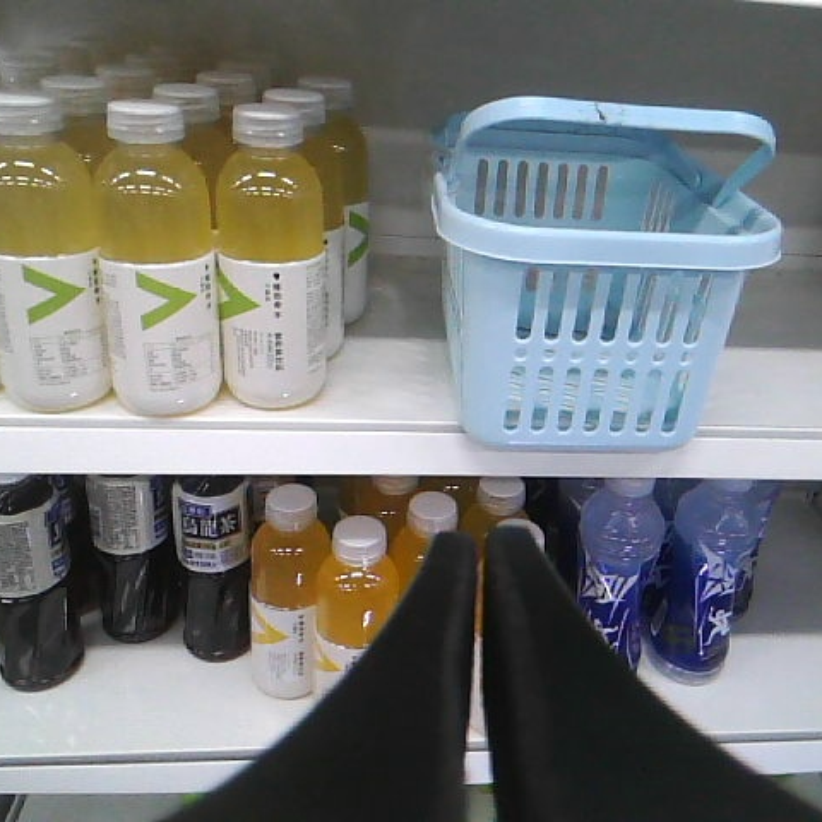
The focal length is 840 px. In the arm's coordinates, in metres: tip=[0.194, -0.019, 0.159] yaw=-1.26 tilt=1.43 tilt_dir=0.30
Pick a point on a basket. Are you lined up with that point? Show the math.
Basket: pixel (584, 370)
Spot straight below the gripper: below the image
Error right in the image ≈ 0.086 m
Error up in the image ≈ 0.343 m
Image right, in the arm's axes = (cos(yaw), sin(yaw)) = (cos(-1.26), sin(-1.26)) = (0.306, -0.952)
Image up, in the arm's axes = (-sin(yaw), cos(yaw)) = (0.952, 0.306)
Move = error right × image right + error up × image up = 0.086 × (0.306, -0.952) + 0.343 × (0.952, 0.306) = (0.353, 0.023) m
New position = tip + move = (0.194, -0.019) + (0.353, 0.023) = (0.547, 0.004) m
Length of the move = √(0.353² + 0.023²) = 0.354 m
Lined up (within 0.02 m)? 0.354 ≥ 0.02, so no
